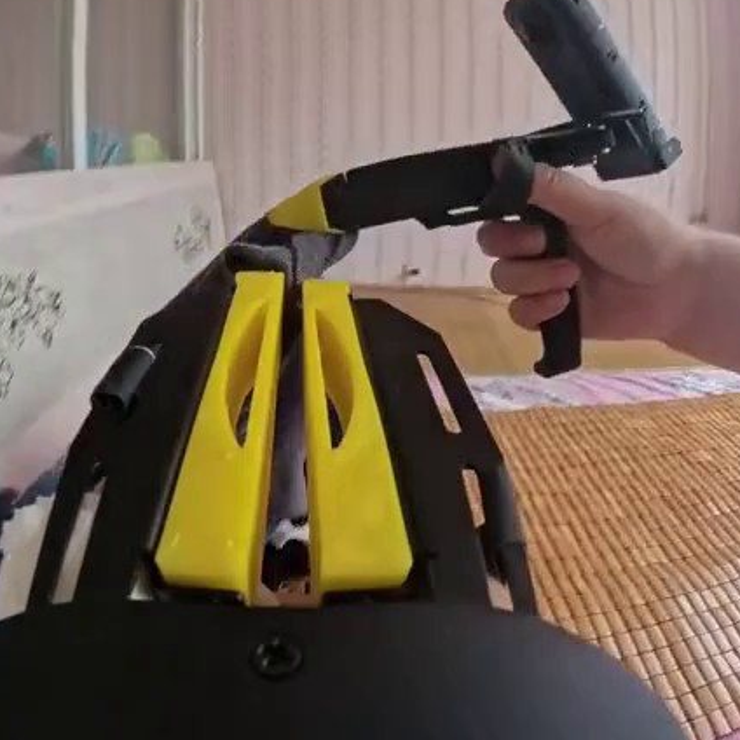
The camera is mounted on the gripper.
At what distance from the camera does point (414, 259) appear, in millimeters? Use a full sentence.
Point (414, 259) is at a depth of 2242 mm.
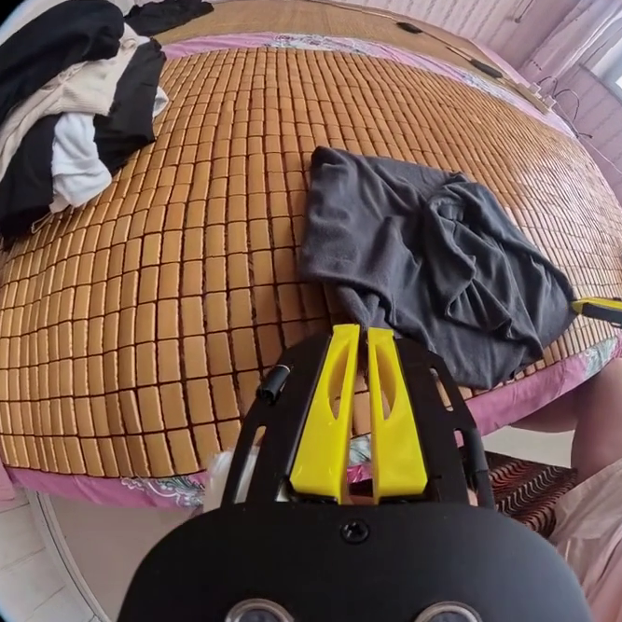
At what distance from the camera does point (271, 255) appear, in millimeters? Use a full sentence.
Point (271, 255) is at a depth of 290 mm.
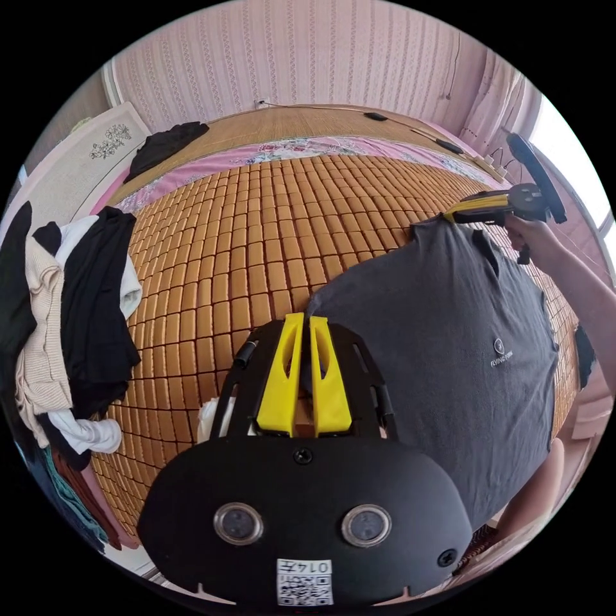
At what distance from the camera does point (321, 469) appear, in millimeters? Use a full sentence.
Point (321, 469) is at a depth of 42 mm.
